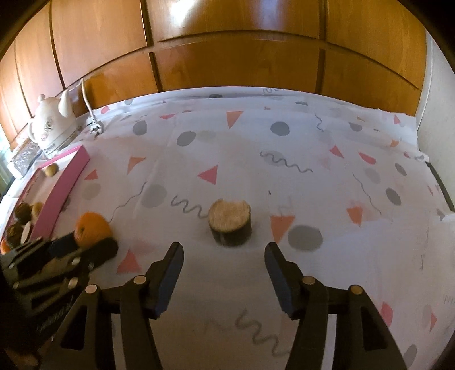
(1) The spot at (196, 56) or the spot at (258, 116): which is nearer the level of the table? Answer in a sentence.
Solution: The spot at (258, 116) is lower.
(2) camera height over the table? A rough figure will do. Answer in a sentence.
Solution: The camera is at 130 millimetres.
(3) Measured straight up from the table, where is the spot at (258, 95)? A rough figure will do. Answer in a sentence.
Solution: It's 15 millimetres up.
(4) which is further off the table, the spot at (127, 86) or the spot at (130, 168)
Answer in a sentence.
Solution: It's the spot at (127, 86).
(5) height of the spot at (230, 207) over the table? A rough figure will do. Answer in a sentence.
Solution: It's 22 millimetres up.
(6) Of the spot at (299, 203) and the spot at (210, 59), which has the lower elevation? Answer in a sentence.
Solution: The spot at (299, 203) is lower.
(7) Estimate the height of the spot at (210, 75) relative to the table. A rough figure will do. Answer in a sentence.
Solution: Its height is 57 millimetres.
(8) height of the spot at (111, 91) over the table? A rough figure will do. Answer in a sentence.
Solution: It's 72 millimetres up.
